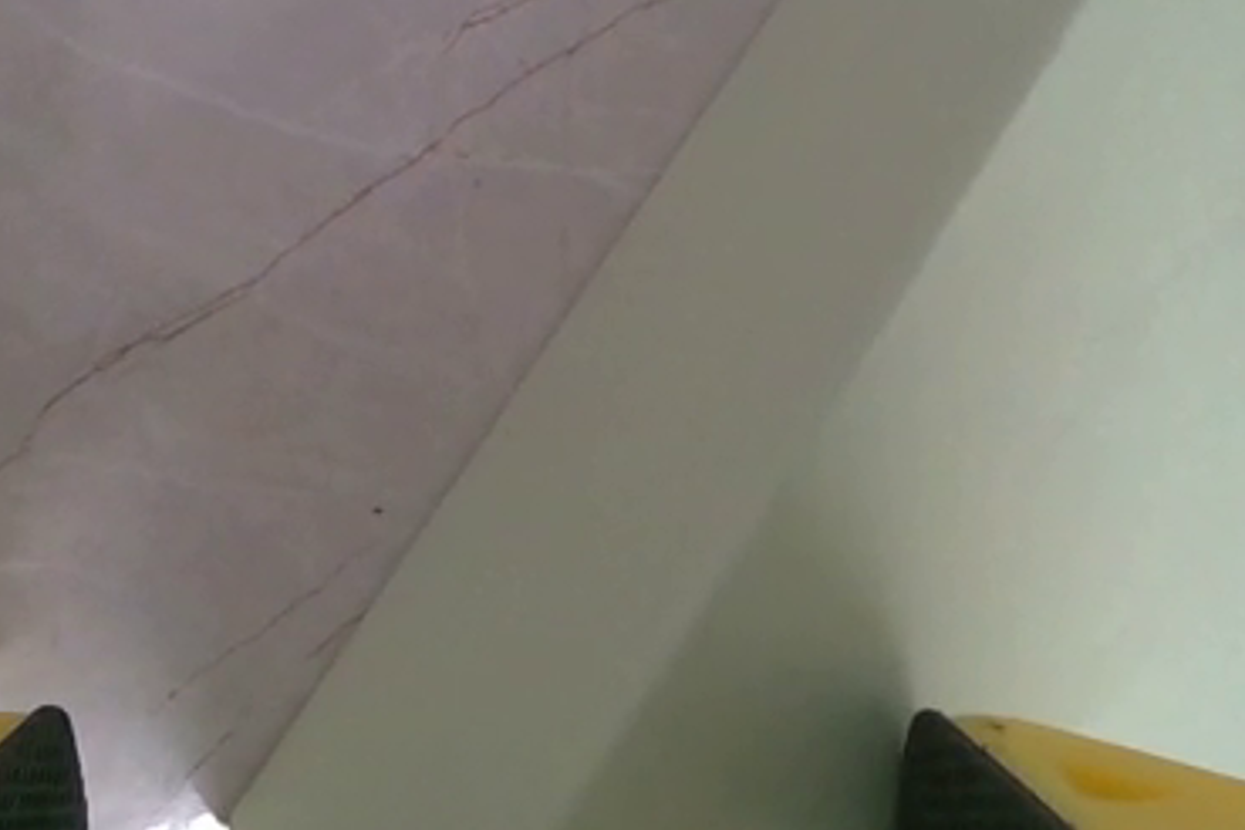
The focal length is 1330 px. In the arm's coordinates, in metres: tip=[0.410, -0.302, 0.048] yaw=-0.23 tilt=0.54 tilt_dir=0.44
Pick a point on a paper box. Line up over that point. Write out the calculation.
Paper box: at (1169, 251)
Spot straight below the gripper: (488, 785)
Gap right in the image ≈ 0.052 m
Gap up in the image ≈ 0.036 m
Image right, in the arm's axes = (cos(yaw), sin(yaw)) = (cos(-0.23), sin(-0.23)) = (0.974, -0.228)
Image up, in the arm's axes = (-sin(yaw), cos(yaw)) = (0.228, 0.974)
Move = gap right * image right + gap up * image up = 0.052 * (0.974, -0.228) + 0.036 * (0.228, 0.974) = (0.059, 0.023) m
Goal = tip + move = (0.410, -0.302) + (0.059, 0.023) = (0.469, -0.279) m
Length of the move = sqrt(0.059^2 + 0.023^2) = 0.063 m
Lined up before the move (within 0.02 m)? 0.063 >= 0.02, so no
